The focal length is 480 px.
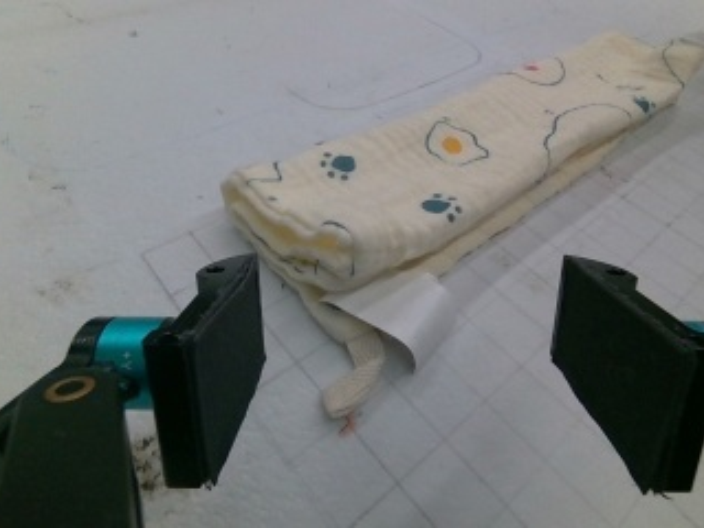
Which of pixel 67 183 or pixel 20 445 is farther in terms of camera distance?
pixel 67 183

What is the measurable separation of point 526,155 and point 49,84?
0.788ft

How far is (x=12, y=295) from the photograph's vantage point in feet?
0.523

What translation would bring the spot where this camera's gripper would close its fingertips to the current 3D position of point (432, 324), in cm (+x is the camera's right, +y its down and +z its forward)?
(1.4, 1.4, 4.8)

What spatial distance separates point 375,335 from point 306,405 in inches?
1.24

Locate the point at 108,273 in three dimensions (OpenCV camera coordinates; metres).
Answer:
(-0.086, 0.003, 0.170)

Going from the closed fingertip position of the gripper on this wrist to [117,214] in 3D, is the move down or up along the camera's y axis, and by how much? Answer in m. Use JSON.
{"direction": "up", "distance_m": 0.026}

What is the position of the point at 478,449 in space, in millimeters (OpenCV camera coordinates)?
(38, 55, 141)

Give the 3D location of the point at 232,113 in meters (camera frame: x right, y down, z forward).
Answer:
(-0.062, -0.078, 0.246)

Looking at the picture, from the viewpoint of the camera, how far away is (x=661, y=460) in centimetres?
7.1

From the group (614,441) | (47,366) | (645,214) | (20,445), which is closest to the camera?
(20,445)

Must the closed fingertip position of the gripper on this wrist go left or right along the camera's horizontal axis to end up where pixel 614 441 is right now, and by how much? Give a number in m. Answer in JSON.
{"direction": "right", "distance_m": 0.033}

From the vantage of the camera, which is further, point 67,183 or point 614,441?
point 67,183

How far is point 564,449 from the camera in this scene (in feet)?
0.470

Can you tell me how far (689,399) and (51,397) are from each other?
0.088 metres

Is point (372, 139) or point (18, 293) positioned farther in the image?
point (372, 139)

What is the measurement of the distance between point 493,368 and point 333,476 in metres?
0.065

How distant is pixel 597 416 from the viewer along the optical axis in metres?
0.089

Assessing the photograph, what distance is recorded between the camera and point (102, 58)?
0.269 m

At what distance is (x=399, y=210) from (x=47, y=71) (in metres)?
0.214

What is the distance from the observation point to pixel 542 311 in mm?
180

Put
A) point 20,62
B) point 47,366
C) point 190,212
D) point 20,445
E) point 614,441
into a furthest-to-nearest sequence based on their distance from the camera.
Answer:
1. point 20,62
2. point 190,212
3. point 47,366
4. point 614,441
5. point 20,445

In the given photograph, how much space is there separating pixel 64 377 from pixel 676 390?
0.289 ft

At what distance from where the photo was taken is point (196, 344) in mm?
69

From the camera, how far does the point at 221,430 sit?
7.7 centimetres

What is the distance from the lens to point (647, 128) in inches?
11.13

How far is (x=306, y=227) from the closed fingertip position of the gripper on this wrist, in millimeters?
52
